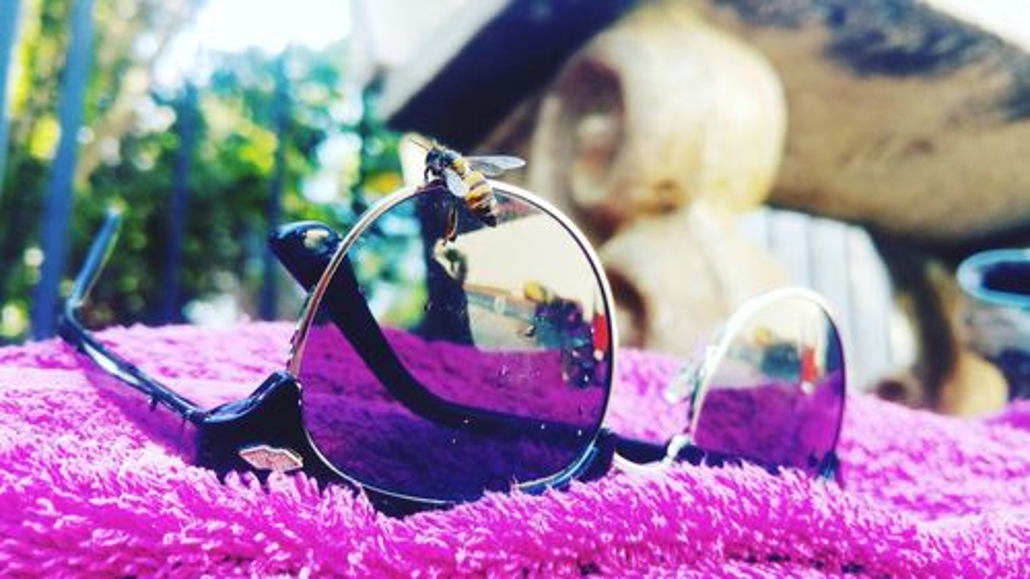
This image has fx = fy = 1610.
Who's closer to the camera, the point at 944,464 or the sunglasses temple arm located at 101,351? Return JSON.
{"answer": "sunglasses temple arm located at 101,351"}
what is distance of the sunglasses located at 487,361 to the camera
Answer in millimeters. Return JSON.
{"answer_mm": 275}
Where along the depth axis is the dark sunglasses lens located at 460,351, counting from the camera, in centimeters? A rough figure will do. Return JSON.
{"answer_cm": 28}
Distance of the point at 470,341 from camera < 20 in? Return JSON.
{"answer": true}
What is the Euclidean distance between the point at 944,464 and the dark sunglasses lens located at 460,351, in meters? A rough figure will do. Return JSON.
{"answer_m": 0.12}
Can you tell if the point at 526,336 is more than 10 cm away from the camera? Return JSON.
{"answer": true}
